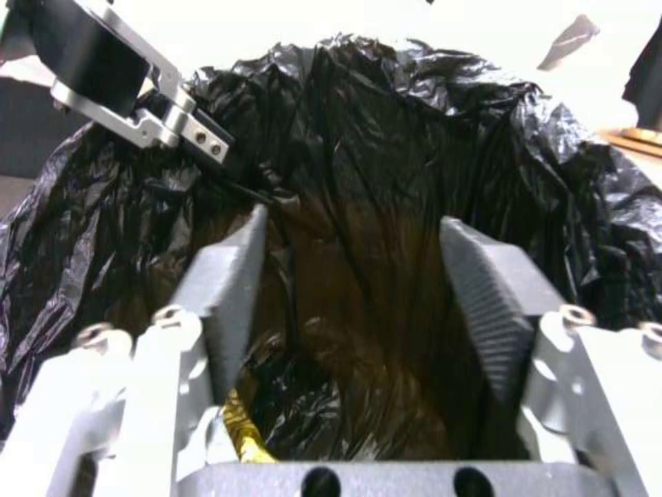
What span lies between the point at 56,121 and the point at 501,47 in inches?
33.52

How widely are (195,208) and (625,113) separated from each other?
3.944 feet

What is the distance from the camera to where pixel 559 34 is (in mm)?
793

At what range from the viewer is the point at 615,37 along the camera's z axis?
929 millimetres

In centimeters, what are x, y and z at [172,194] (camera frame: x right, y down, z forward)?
(-9.7, -2.8, 21.1)

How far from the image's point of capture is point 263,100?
19.4cm

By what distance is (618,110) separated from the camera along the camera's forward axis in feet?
3.019

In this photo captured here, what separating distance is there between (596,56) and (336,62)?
44.38 inches

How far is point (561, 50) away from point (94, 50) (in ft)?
3.630

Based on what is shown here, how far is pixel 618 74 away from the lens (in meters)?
0.944

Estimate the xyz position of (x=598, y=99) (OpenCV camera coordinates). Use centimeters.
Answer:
(73.8, -31.4, 89.6)

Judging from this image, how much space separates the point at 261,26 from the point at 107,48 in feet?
1.483

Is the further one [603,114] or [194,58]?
[603,114]

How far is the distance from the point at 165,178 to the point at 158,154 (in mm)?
12

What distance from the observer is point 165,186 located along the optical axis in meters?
0.209

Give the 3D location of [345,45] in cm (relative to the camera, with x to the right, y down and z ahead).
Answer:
(1.0, -8.4, 18.0)

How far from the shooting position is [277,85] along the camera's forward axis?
189mm

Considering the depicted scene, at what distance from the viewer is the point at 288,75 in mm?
186

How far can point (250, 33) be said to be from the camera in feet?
1.791
